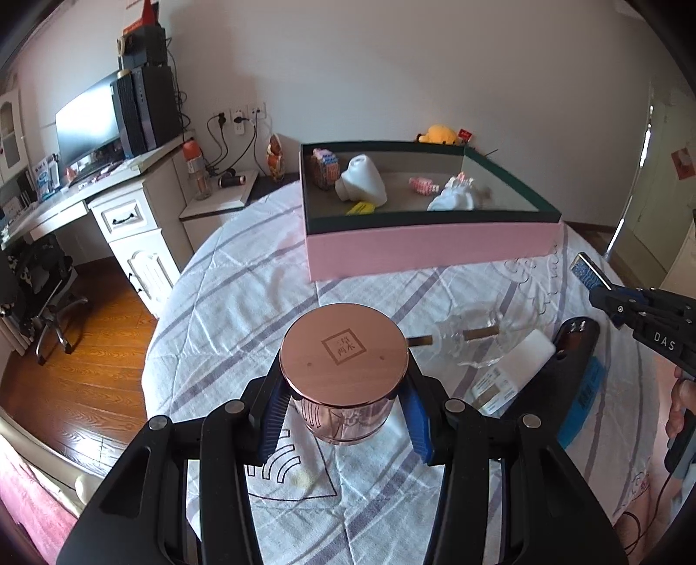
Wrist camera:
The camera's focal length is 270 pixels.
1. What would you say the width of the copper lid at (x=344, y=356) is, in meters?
0.046 meters
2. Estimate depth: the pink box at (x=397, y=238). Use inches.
8.3 inches
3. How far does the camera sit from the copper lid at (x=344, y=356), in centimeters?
9.2 centimeters
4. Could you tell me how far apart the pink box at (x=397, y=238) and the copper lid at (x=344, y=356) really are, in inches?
5.6 inches
